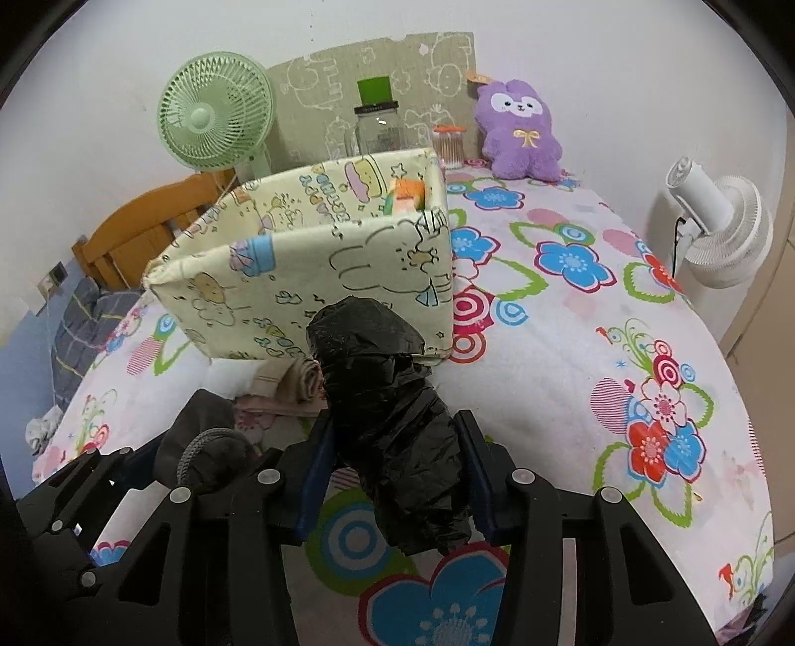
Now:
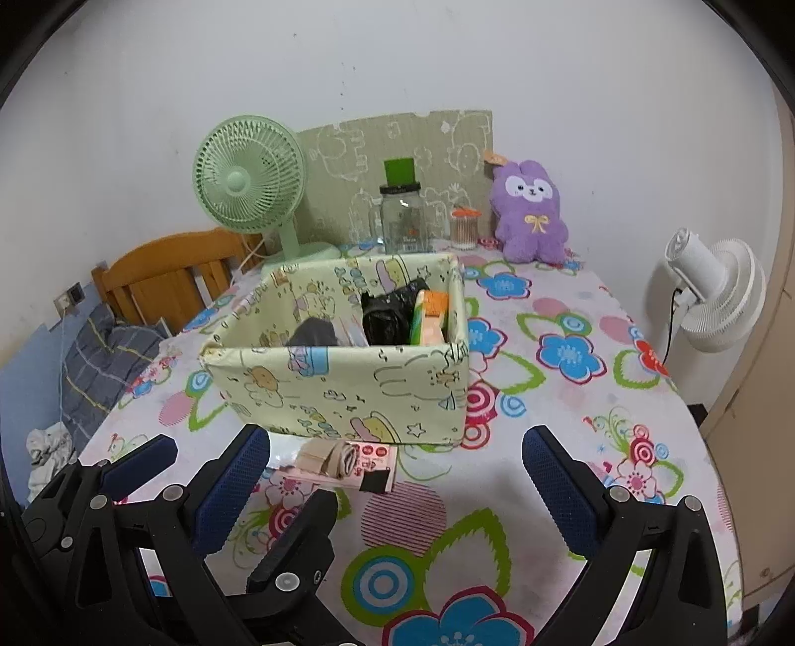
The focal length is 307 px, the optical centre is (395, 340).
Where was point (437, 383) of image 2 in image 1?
[410, 267]
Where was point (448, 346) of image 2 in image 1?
[420, 214]
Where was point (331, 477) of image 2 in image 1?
[293, 403]
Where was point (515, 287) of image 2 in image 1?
[506, 199]
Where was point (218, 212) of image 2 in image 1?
[185, 154]
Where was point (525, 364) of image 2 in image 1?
[522, 270]
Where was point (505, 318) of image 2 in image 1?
[496, 226]
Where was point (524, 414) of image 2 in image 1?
[526, 321]
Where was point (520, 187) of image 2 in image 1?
[507, 103]
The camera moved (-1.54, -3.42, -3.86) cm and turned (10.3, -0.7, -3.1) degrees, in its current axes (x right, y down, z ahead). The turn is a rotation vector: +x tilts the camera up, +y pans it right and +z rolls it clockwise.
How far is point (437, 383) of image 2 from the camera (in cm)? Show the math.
In image 1: (410, 267)
Lens distortion: small
With the camera's turn undone = (410, 267) rotated by (-10.3, 0.7, 3.1) degrees = (416, 324)
Shift in y = 324 - 383 = -59 px
Pixels from centre = 324 - 340 = -16 px
Depth = (focal length * move down - pixels from centre * move ahead) / shift = (307 * (-3.42) - (-16) * (-3.86)) / (-59) = (-1049.94 - 61.76) / (-59) = -1111.7 / (-59) = 18.8 cm
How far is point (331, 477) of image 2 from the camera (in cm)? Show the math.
In image 1: (293, 403)
Lens distortion: too large to triangulate
Depth by eye ≈ 19.8 cm
